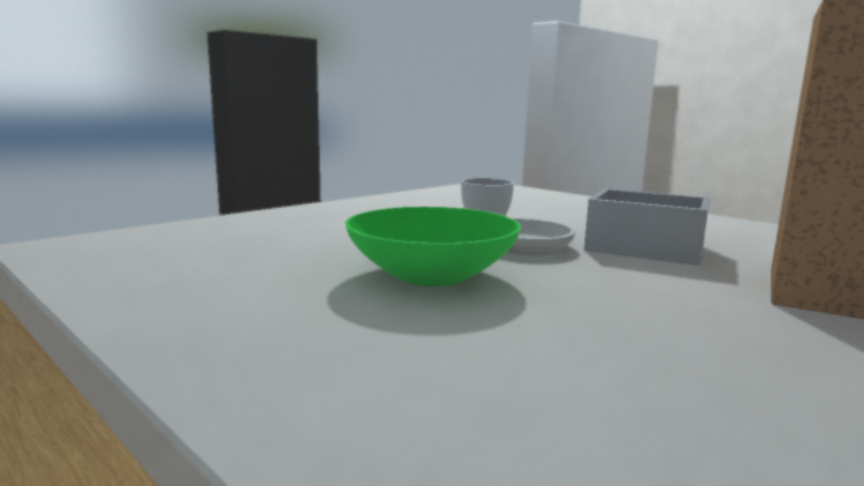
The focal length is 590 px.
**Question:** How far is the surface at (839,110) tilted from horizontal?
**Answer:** About 90 degrees.

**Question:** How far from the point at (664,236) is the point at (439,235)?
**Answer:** About 6.4 inches.

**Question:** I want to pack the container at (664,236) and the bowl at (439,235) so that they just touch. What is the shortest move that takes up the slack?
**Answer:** About 3.3 inches.

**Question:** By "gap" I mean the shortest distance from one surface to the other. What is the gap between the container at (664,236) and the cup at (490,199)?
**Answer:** About 3.2 inches.

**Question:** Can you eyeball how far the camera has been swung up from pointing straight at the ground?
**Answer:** About 76 degrees.

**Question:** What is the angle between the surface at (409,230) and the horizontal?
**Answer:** About 49 degrees.

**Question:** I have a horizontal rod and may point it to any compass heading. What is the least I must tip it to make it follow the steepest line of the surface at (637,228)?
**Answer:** About 90 degrees.

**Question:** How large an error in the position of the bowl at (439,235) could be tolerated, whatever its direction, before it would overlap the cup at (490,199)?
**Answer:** About 4.2 inches.

